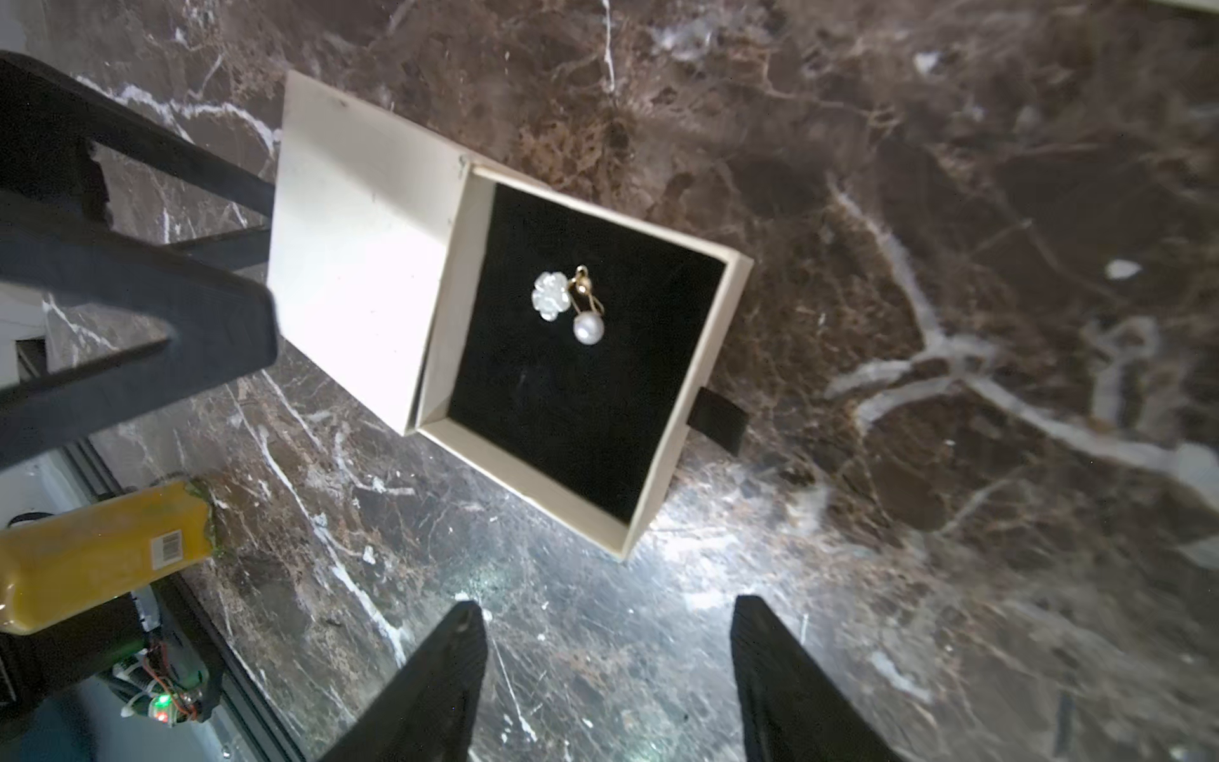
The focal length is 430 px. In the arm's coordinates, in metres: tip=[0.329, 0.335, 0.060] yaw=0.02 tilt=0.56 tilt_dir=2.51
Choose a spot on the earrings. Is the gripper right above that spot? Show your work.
Earrings: at (560, 301)
Going straight down, the gripper lands at: (673, 531)
Gap right in the picture ≈ -0.027 m
Gap up in the picture ≈ 0.068 m
Picture right, in the arm's axes = (cos(yaw), sin(yaw)) = (cos(0.02), sin(0.02)) = (1.000, 0.020)
Picture up, in the arm's axes = (-sin(yaw), cos(yaw)) = (-0.020, 1.000)
Move = gap right × picture right + gap up × picture up = -0.027 × (1.000, 0.020) + 0.068 × (-0.020, 1.000) = (-0.028, 0.067) m
New position = tip + move = (0.329, 0.335) + (-0.028, 0.067) = (0.301, 0.402) m
Distance to move = √((-0.028)² + 0.067²) = 0.073 m
Lined up (within 0.02 m)? 0.073 ≥ 0.02, so no
